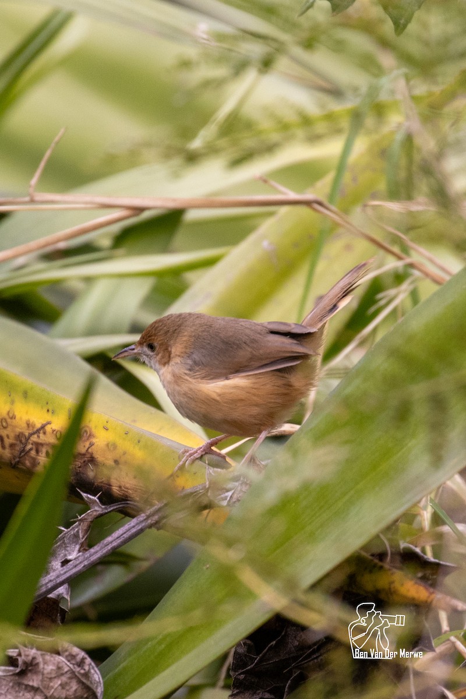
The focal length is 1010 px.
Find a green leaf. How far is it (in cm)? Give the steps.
Location: (339, 180)
Endpoints: (297, 318), (381, 77)
Apparent size = √((381 − 297)² + (318 − 77)²) = 255 px
Real size ≈ 10.7 cm
Depth = focal length × real size / apparent size = 1010 × 10.7 / 255 = 42.4 cm
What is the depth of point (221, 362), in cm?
44.8
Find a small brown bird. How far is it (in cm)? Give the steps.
Location: (238, 366)
Endpoints: (165, 388), (366, 269)
Apparent size = √((366 − 165)² + (388 − 269)²) = 234 px
Real size ≈ 10.2 cm
Depth = focal length × real size / apparent size = 1010 × 10.2 / 234 = 44.0 cm
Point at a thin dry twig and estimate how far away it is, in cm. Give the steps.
Location: (360, 231)
Endpoints: (260, 175), (444, 282)
Apparent size = √((444 − 260)² + (282 − 175)²) = 213 px
Real size ≈ 8.9 cm
Depth = focal length × real size / apparent size = 1010 × 8.9 / 213 = 42.2 cm
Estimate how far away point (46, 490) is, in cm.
26.6
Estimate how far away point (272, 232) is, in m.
0.537
